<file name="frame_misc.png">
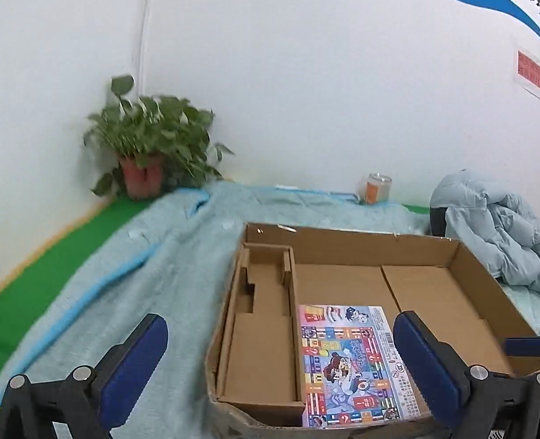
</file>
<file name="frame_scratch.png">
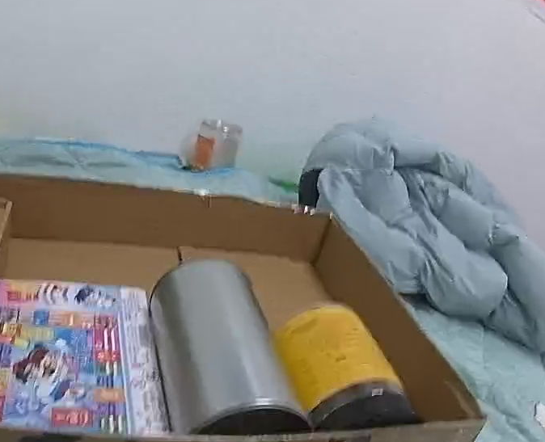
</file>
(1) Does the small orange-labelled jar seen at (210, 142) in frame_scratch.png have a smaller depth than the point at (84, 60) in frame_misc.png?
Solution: No
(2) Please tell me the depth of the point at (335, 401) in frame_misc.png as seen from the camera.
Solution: 256 mm
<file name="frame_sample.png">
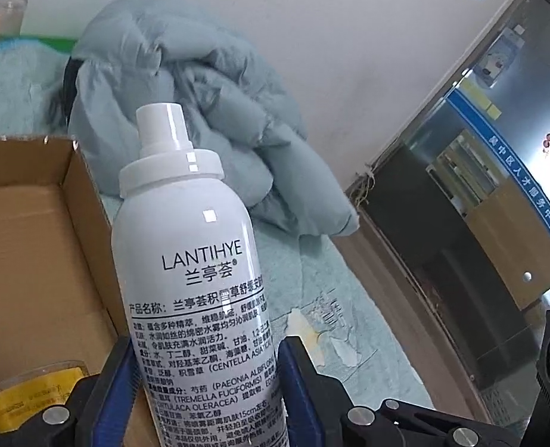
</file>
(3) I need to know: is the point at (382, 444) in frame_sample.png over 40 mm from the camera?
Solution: Yes
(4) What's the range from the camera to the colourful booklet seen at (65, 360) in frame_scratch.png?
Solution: 349 mm
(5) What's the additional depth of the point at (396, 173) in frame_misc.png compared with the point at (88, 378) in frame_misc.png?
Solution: 1012 mm
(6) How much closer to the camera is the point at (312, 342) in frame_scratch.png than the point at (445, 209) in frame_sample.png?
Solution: 2246 mm
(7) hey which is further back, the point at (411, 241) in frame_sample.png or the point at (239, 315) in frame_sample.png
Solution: The point at (411, 241) in frame_sample.png
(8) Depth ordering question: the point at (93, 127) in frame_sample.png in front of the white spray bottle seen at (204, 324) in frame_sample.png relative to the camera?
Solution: No
